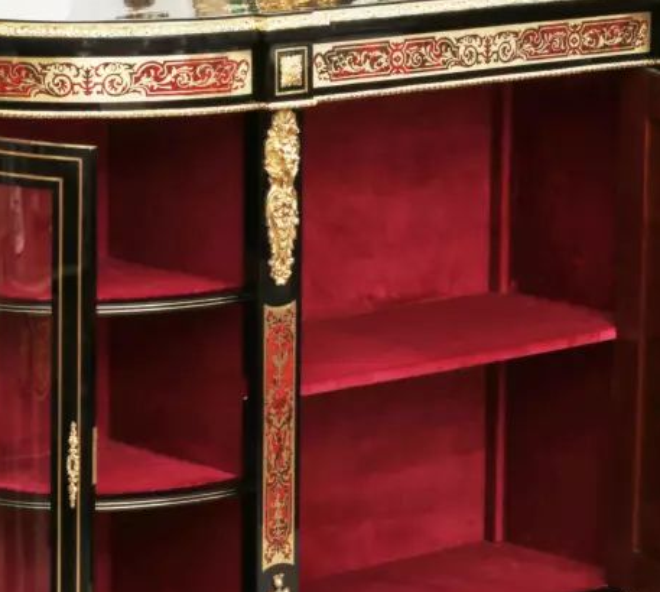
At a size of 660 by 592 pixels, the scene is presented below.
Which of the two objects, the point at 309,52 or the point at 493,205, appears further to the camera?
the point at 493,205

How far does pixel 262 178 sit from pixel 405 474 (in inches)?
40.1

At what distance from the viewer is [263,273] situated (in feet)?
11.7

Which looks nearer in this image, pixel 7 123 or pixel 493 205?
pixel 7 123

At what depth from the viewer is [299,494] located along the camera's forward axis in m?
3.82

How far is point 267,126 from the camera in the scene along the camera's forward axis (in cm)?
349

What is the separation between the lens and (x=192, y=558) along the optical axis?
3812 mm

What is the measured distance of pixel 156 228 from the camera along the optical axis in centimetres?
375

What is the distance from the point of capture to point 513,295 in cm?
435

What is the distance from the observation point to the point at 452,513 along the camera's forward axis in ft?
14.6

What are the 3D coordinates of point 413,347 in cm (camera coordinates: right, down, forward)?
(14, 9, 398)

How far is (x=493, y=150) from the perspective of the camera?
4.33 meters

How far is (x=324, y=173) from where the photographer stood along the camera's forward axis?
411 cm

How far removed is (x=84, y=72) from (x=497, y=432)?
4.62 ft

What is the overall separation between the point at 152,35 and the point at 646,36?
3.21 ft

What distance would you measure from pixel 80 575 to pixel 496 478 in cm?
125

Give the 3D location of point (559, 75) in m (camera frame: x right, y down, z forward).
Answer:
(0.39, -0.37, 3.94)

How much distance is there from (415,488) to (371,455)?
0.13 meters

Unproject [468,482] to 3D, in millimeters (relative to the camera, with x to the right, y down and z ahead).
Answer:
(265, 357, 4458)

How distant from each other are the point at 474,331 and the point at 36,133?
2.87 ft

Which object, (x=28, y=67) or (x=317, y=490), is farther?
(x=317, y=490)
